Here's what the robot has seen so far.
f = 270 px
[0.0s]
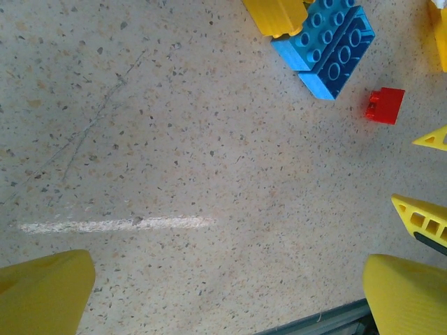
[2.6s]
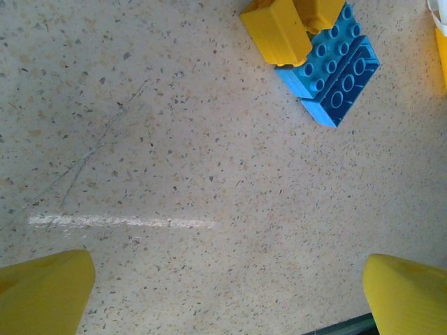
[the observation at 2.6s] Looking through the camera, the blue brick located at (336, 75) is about 197 millimetres away.
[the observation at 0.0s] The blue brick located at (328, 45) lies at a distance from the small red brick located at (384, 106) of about 98 millimetres.
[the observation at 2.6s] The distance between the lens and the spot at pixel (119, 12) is 139 millimetres.
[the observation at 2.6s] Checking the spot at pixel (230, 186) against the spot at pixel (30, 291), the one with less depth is the spot at pixel (30, 291).
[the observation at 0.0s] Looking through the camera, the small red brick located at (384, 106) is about 255 millimetres away.
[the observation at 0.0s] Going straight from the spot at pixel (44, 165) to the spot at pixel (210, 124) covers 104 millimetres.
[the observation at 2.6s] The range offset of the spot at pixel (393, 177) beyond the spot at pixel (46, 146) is 192 millimetres.
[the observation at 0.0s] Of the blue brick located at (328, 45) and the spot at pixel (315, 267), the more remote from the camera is the spot at pixel (315, 267).
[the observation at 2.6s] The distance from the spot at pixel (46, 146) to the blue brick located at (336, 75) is 193 millimetres.
